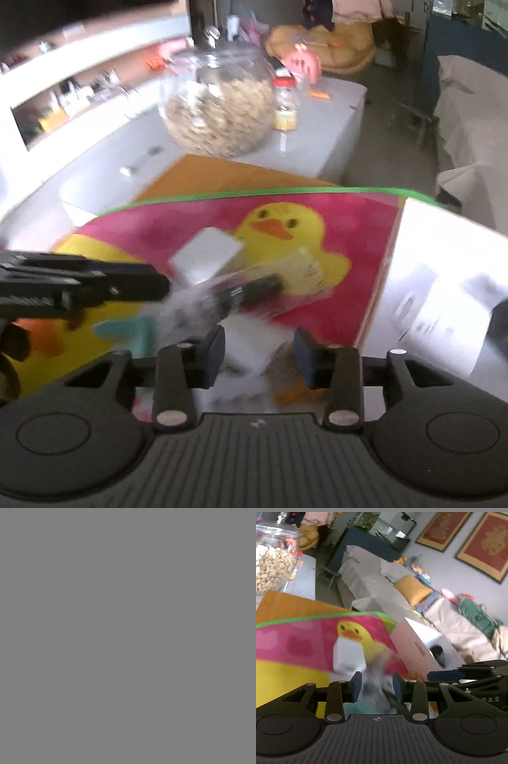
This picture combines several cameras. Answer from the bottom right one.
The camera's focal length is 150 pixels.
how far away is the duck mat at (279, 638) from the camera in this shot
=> 0.175 m.
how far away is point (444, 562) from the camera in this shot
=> 1.553 m.
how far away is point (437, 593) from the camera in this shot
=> 1.287 m.
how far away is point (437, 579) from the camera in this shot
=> 1.606 m.
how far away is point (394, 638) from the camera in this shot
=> 0.375 m.
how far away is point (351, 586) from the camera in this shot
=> 1.304 m.
